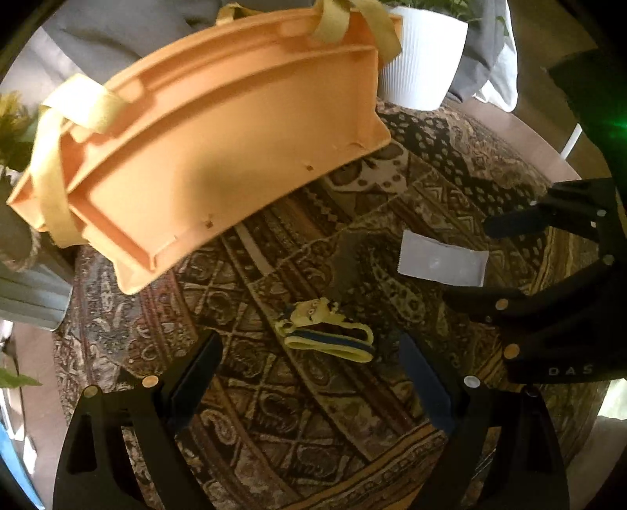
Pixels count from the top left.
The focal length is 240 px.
The z-distance from the camera to the surface at (314, 471) is 10.7 cm.
The surface at (300, 306) has a depth from the camera of 13.0 cm.
The distance from the camera to the surface at (400, 216) is 18.2 cm.
